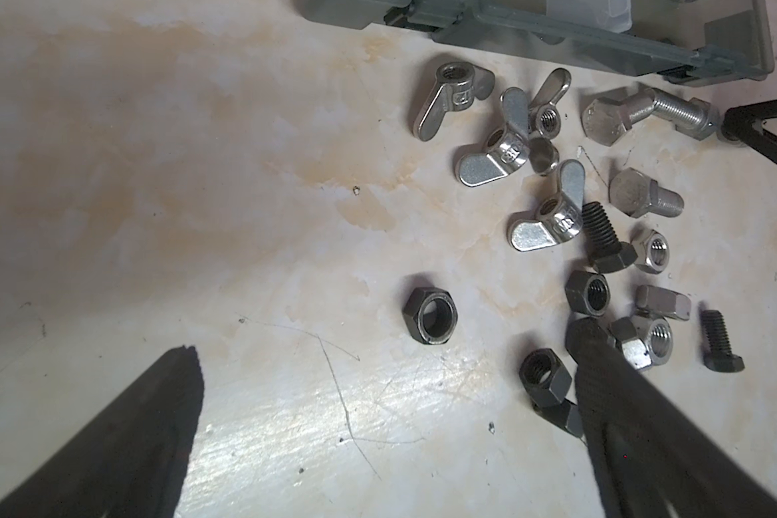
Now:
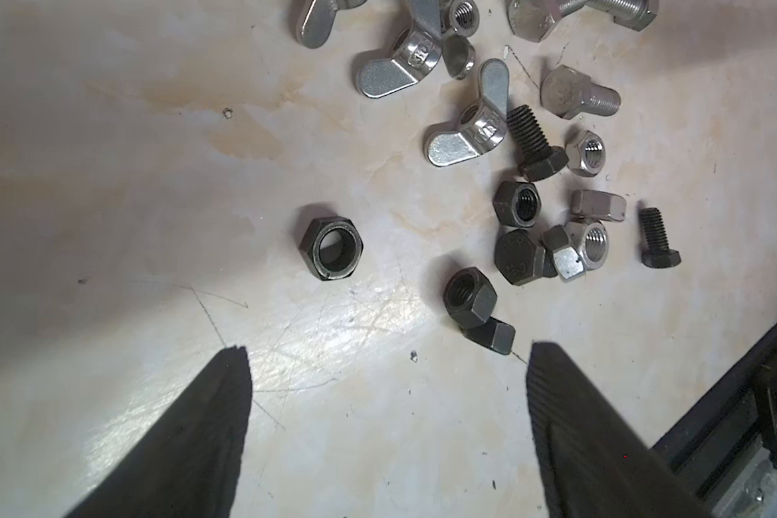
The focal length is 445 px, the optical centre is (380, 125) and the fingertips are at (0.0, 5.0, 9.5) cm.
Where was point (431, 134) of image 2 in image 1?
[514, 221]
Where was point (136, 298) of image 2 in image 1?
[277, 340]
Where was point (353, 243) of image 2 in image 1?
[449, 313]
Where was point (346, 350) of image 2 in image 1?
[435, 412]
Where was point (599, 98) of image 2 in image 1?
[665, 200]
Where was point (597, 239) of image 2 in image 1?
[661, 335]
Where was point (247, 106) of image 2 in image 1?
[371, 185]
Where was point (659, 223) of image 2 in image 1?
[721, 326]
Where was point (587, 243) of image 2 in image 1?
[652, 338]
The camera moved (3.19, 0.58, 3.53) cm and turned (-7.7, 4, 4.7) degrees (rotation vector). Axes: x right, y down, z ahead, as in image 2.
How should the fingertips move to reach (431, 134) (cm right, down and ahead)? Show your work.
In image 1: (514, 221)
Lens distortion: small
With the camera's turn undone = (514, 221) rotated by (7.7, -4, -4.7) degrees = (483, 149)
Shift in x = 483 − 431 = 52 px
Pixels from centre = 483 − 380 = 103 px
Depth = (focal length × move right − pixels from centre × move ahead) / shift = (445 × 3.19 − 103 × 3.53) / 52 = (1419.55 − 363.59) / 52 = 1055.96 / 52 = 20.3 cm
Right of the camera = (x − centre x) × depth / focal length = (431 − 380) × 20.3 / 445 = 2.3 cm
Down from the camera = (y − centre y) × depth / focal length = (134 − 125) × 20.3 / 445 = 0.4 cm
From the fingertips = (right, down, depth) − fingertips = (2.3, 0.4, 20.3) − (0.0, 5.0, 9.5) = (2.3, -4.6, 10.8) cm
If I closed now, would that point be between the fingertips? no
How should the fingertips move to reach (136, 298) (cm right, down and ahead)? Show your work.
In image 1: (277, 340)
Lens distortion: small
With the camera's turn undone = (277, 340) rotated by (7.7, -4, -4.7) degrees = (265, 282)
Shift in x = 265 − 136 = 129 px
Pixels from centre = 265 − 380 = -115 px
Depth = (focal length × move right − pixels from centre × move ahead) / shift = (445 × 3.19 − (-115) × 3.53) / 129 = (1419.55 − (-405.95)) / 129 = 1825.5 / 129 = 14.2 cm
Right of the camera ≈ -7.8 cm
Down from the camera ≈ 5.2 cm
From the fingertips = (right, down, depth) − fingertips = (-7.8, 5.2, 14.2) − (0.0, 5.0, 9.5) = (-7.8, 0.2, 4.7) cm
If I closed now, would that point be between the fingertips? no
